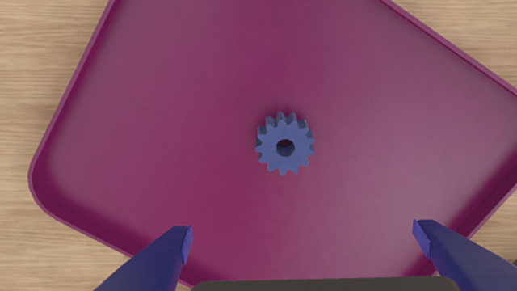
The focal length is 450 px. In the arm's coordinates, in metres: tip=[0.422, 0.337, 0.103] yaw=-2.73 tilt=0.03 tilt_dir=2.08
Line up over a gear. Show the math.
Gear: pixel (284, 153)
Spot straight below the gripper: (286, 131)
Offset right in the image ≈ -0.002 m
Offset up in the image ≈ -0.010 m
Image right, in the arm's axes = (cos(yaw), sin(yaw)) = (cos(-2.73), sin(-2.73)) = (-0.916, -0.400)
Image up, in the arm's axes = (-sin(yaw), cos(yaw)) = (0.400, -0.916)
Move = offset right × image right + offset up × image up = -0.002 × (-0.916, -0.400) + (-0.010) × (0.400, -0.916) = (-0.002, 0.010) m
New position = tip + move = (0.422, 0.337) + (-0.002, 0.010) = (0.420, 0.347) m
Distance to move = √((-0.002)² + 0.010²) = 0.010 m
Lined up to begin with (within 0.02 m)? 0.010 < 0.02, so yes
